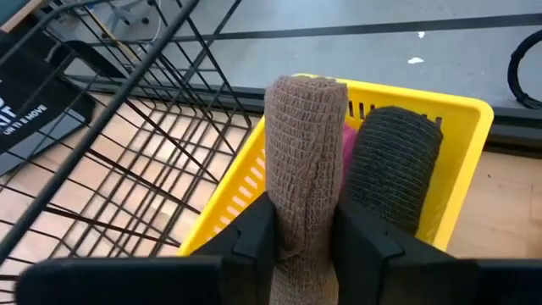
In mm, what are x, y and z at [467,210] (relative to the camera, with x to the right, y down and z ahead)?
(109, 31, 152)

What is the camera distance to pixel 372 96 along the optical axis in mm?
152

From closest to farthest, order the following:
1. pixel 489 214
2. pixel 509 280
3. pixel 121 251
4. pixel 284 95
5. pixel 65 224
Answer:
pixel 509 280 < pixel 284 95 < pixel 489 214 < pixel 121 251 < pixel 65 224

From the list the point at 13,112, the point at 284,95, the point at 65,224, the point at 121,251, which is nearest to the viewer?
the point at 284,95

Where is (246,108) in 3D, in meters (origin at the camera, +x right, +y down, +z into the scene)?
(-0.023, -0.042, 0.245)

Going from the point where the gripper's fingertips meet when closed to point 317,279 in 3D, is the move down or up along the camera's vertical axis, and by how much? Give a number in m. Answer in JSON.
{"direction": "down", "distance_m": 0.022}

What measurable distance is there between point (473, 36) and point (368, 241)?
1522 mm

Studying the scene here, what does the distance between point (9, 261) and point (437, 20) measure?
5.475ft

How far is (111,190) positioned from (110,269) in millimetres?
291

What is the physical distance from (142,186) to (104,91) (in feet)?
0.64

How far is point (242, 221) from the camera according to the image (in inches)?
3.00

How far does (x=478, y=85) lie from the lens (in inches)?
42.42

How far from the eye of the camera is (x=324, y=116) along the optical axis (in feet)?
0.25

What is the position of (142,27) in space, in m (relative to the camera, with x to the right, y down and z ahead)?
(-1.021, -1.006, 2.140)

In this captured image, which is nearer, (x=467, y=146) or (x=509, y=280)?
(x=509, y=280)

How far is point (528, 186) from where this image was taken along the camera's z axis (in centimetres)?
14.7

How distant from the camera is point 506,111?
0.498 feet

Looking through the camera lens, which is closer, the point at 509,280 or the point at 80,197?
the point at 509,280

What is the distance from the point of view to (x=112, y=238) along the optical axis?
0.820 ft

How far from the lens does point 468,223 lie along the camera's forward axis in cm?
14.9

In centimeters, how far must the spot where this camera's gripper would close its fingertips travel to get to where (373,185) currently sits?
4.0

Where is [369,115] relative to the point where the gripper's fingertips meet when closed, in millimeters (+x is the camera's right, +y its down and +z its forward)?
(41, -40, 36)

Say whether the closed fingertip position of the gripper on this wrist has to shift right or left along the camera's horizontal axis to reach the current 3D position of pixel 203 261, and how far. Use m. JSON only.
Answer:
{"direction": "left", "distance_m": 0.019}

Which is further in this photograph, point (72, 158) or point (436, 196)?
point (436, 196)

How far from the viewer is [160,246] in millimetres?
223

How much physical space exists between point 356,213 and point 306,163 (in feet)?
0.07

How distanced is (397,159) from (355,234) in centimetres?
6.7
